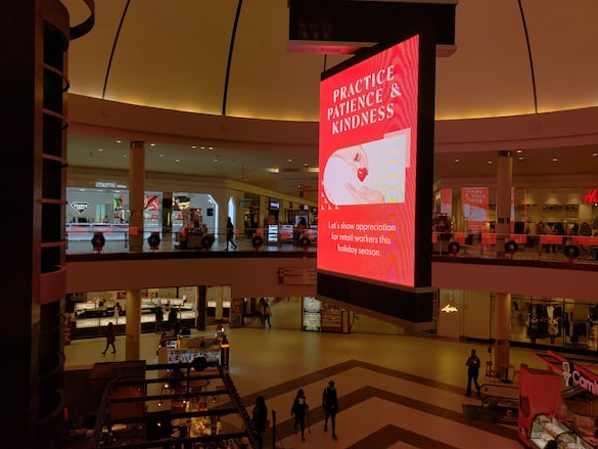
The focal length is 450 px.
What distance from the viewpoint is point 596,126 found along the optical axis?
42.9 feet

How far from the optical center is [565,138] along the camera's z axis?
13783 mm

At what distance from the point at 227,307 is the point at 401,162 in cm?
2098

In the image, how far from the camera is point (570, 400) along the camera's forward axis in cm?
1233

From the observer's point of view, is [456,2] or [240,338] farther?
[240,338]

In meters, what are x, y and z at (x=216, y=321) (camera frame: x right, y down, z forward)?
(-4.13, 4.84, 22.65)

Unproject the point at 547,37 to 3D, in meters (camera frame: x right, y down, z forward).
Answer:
(7.72, -5.82, 14.01)

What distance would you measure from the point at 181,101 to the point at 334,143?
40.8ft

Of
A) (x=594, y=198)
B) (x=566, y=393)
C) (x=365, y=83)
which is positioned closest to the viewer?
(x=365, y=83)

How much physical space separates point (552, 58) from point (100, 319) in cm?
2059

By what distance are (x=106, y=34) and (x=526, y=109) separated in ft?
45.5

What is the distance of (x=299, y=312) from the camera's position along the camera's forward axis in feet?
85.1

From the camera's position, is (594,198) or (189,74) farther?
(594,198)

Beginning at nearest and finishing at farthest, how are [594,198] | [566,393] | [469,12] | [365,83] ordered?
1. [365,83]
2. [566,393]
3. [469,12]
4. [594,198]

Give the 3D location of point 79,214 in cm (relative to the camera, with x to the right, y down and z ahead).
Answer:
(-1152, -54, 2381)

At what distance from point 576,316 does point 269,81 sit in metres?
16.2

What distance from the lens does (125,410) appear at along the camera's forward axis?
34.3 ft

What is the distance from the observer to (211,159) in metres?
18.9

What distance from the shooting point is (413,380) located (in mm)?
14844

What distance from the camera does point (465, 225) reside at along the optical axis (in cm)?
1982

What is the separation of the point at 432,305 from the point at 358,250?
96 cm

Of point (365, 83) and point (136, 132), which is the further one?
point (136, 132)

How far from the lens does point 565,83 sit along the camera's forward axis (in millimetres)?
14326
